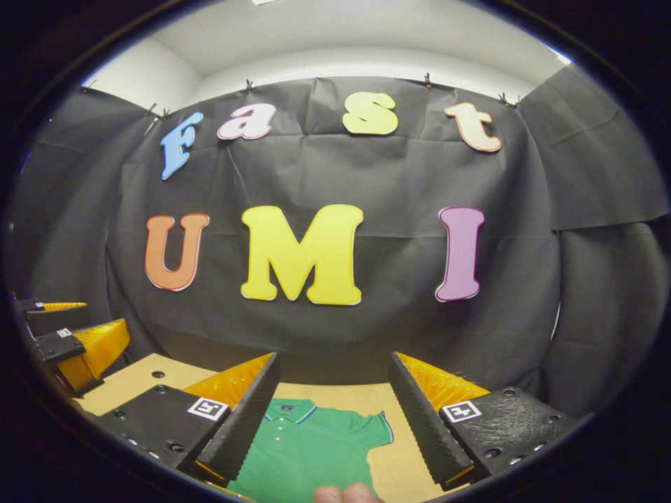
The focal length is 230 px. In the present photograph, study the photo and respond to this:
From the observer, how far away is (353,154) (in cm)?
69.1

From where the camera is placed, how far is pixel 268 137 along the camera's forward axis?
0.70 metres

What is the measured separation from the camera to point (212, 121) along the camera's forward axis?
717mm

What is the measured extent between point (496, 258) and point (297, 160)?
0.77 m

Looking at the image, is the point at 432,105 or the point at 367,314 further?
the point at 432,105

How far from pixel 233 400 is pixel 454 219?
0.70 metres

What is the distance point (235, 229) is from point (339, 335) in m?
0.47

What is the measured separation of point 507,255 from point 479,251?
147 mm

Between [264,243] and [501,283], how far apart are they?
0.79 metres

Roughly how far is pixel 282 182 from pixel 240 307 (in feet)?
1.48

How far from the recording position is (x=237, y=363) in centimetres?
60.3

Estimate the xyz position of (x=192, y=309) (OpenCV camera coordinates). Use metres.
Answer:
(-0.466, 0.209, 0.598)

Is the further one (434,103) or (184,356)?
(434,103)

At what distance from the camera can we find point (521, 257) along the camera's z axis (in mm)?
599

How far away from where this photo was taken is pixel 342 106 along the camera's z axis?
2.400ft

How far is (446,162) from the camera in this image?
0.68 m

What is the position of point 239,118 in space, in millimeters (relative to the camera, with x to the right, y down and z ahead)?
(-408, -645, 726)

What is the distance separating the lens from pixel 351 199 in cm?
65.0

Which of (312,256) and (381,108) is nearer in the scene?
(312,256)

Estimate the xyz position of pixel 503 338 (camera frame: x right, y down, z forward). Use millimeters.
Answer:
(608, 351, 579)

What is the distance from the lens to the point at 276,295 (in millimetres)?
610
